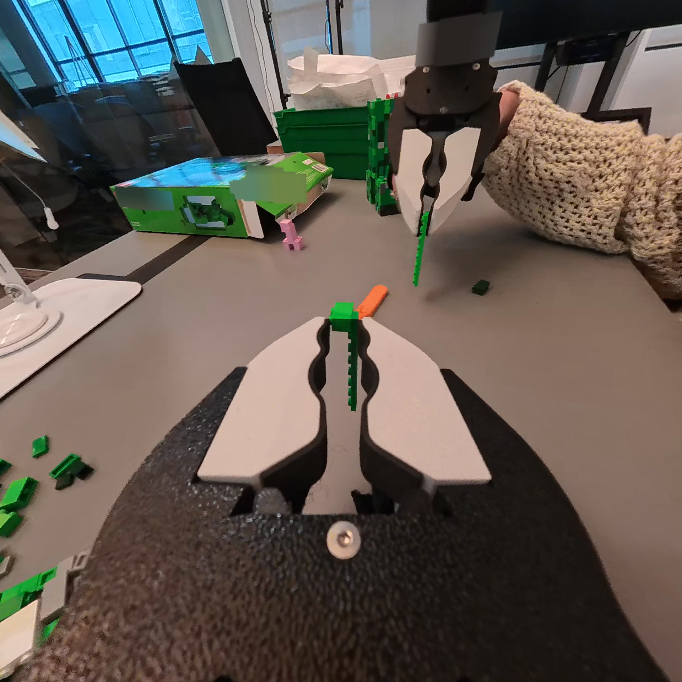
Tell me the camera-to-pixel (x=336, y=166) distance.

About 64.2 cm.

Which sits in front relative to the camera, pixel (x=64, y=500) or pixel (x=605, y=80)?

Pretty sure it's pixel (x=64, y=500).

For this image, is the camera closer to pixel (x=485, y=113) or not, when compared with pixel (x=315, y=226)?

Yes.

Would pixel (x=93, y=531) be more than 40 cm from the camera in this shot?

No.

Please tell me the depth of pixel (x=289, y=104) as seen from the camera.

347.6 cm or so.

